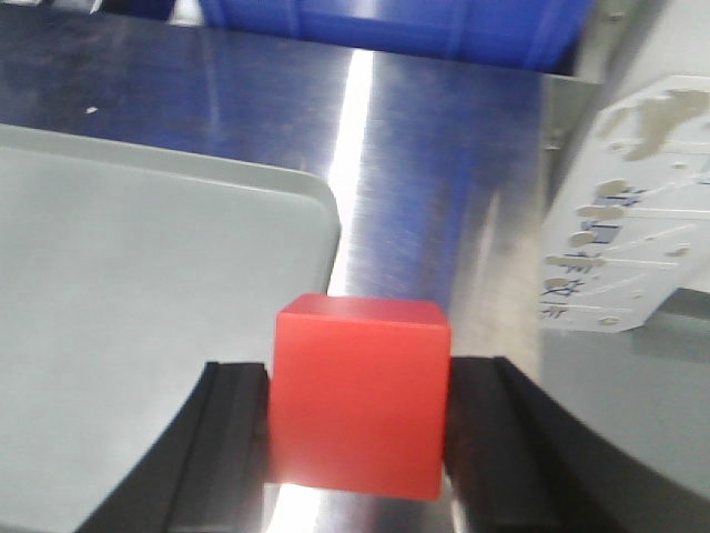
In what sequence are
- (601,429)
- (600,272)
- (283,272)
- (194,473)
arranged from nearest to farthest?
(194,473)
(283,272)
(600,272)
(601,429)

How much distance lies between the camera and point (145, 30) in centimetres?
46.8

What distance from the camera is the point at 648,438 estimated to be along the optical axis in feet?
3.54

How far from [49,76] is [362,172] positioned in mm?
266

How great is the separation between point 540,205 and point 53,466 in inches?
13.26

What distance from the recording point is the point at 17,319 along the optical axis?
0.34m

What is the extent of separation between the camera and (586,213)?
86.4 cm

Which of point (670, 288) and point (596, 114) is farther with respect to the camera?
point (670, 288)

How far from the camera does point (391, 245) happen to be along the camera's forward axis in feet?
1.20

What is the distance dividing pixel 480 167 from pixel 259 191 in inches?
6.33

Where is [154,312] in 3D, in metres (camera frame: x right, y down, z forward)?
(-0.120, 0.040, 0.335)

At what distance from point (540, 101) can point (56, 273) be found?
37.4 cm

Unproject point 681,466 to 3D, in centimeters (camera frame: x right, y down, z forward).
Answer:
(62.5, 41.9, 104.8)

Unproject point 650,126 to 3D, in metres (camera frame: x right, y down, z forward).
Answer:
(0.383, -0.155, 0.711)

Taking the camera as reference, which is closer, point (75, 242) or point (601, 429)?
point (75, 242)

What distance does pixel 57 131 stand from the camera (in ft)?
1.33

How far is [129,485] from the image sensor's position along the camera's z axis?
78 millimetres

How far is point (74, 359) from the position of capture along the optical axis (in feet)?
1.07

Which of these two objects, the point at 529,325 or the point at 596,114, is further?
the point at 596,114

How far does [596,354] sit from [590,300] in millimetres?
163

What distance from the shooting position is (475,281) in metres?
0.35

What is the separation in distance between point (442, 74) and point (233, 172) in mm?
193

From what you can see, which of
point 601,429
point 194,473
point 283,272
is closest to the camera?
point 194,473
